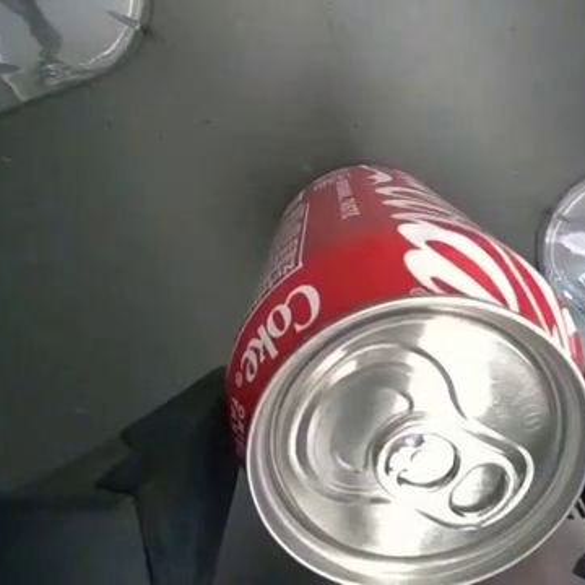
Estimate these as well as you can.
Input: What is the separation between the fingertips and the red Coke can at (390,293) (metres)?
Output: 0.042
